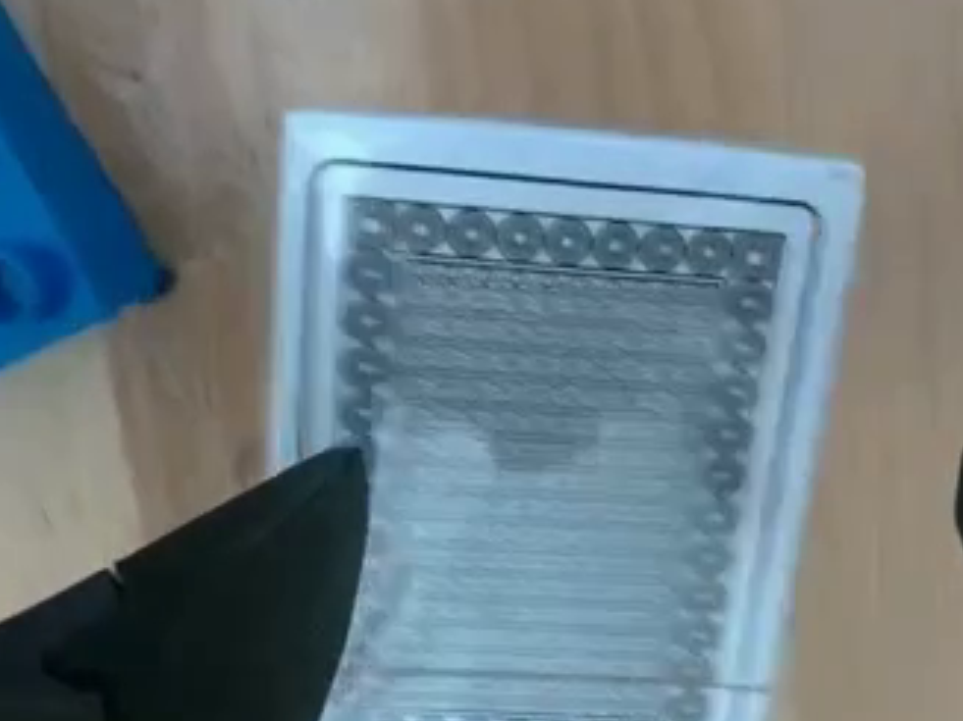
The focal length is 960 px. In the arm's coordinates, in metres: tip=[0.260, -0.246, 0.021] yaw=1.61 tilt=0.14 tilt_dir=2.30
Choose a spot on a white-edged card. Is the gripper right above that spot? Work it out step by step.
White-edged card: at (546, 478)
Spot straight below the gripper: (654, 472)
Gap right in the picture ≈ -0.013 m
Gap up in the picture ≈ 0.000 m
Picture right, in the arm's axes = (cos(yaw), sin(yaw)) = (cos(1.61), sin(1.61)) = (-0.039, 0.999)
Picture up, in the arm's axes = (-sin(yaw), cos(yaw)) = (-0.999, -0.039)
Move = gap right * picture right + gap up * picture up = -0.013 * (-0.039, 0.999) + 0.000 * (-0.999, -0.039) = (0.001, -0.013) m
Target = tip + move = (0.260, -0.246) + (0.001, -0.013) = (0.261, -0.259) m
Distance to move = sqrt(0.001^2 + (-0.013)^2) = 0.013 m
Lined up (within 0.02 m)? 0.013 < 0.02, so yes
